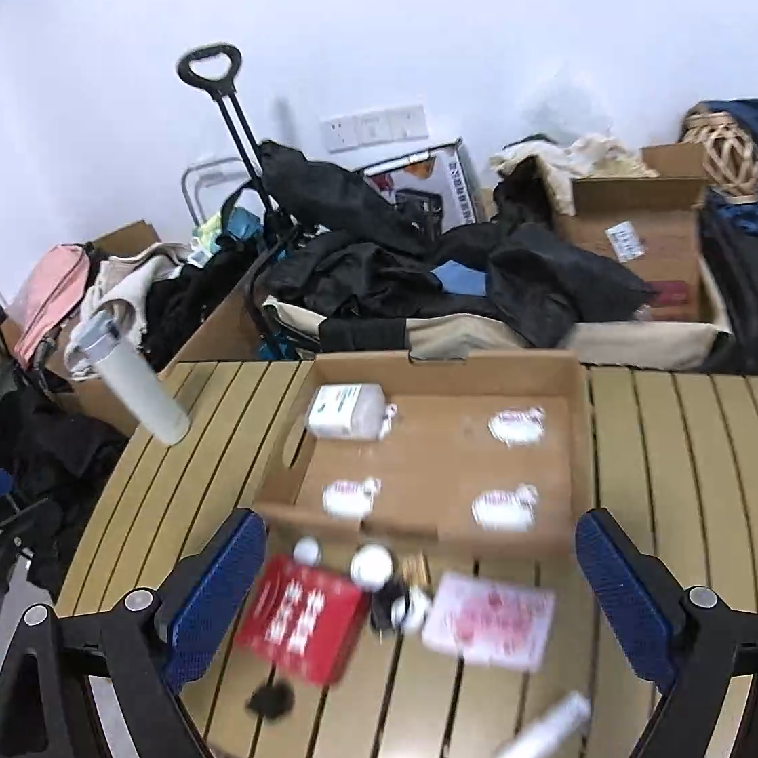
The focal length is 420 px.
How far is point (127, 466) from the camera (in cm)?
54.3
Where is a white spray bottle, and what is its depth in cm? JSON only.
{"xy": [540, 740], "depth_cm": 23.5}
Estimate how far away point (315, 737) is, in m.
0.28
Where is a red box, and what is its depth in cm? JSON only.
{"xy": [303, 617], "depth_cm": 33.2}
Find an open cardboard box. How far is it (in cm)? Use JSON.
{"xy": [577, 438], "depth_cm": 37.1}
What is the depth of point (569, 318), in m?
0.50
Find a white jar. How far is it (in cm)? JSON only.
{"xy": [348, 412], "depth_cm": 46.4}
